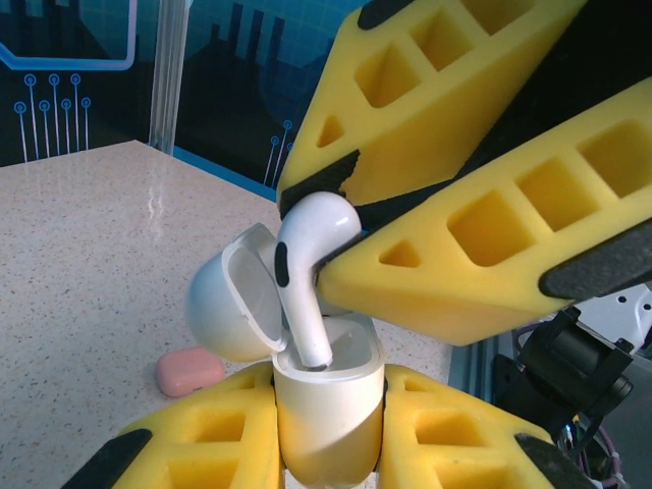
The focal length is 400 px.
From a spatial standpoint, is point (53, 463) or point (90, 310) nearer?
point (53, 463)

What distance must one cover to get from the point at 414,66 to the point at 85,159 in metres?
0.76

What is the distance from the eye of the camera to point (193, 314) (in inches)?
2.69

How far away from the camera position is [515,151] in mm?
63

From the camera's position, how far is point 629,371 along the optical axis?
1.992ft

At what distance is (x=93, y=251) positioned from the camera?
48.9 cm

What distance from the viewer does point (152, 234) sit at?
0.55m

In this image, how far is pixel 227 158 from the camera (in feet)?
2.74

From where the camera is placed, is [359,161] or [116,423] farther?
[116,423]

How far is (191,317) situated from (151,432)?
1.9cm

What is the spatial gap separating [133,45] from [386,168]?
0.81m

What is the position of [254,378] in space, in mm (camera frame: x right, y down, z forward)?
(-15, 28, 81)

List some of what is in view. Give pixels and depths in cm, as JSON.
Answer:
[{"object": "glossy white stemmed earbud", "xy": [311, 265], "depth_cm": 7.0}]

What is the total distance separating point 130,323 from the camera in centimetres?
41.1

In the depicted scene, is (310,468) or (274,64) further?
(274,64)

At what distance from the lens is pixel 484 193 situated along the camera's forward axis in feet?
0.20

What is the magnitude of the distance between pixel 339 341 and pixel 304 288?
0.02 m

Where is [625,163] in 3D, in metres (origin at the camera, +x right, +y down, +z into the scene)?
(0.046, -0.012, 0.061)
